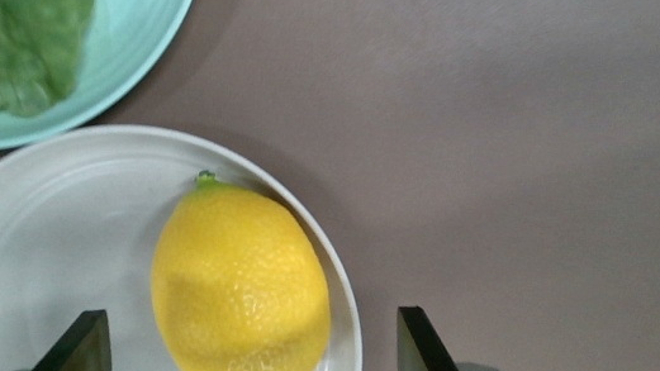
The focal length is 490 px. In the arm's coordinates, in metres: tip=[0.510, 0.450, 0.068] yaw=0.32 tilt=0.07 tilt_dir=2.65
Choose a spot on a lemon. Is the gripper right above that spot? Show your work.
Lemon: at (240, 293)
Going straight down, the gripper lands at: (254, 315)
Error right in the image ≈ -0.005 m
Error up in the image ≈ 0.007 m
Image right, in the arm's axes = (cos(yaw), sin(yaw)) = (cos(0.32), sin(0.32)) = (0.949, 0.315)
Image up, in the arm's axes = (-sin(yaw), cos(yaw)) = (-0.315, 0.949)
Move = error right * image right + error up * image up = -0.005 * (0.949, 0.315) + 0.007 * (-0.315, 0.949) = (-0.007, 0.005) m
New position = tip + move = (0.510, 0.450) + (-0.007, 0.005) = (0.503, 0.455) m
Length of the move = sqrt((-0.007)^2 + 0.005^2) = 0.009 m
Lined up (within 0.02 m)? 0.009 < 0.02, so yes
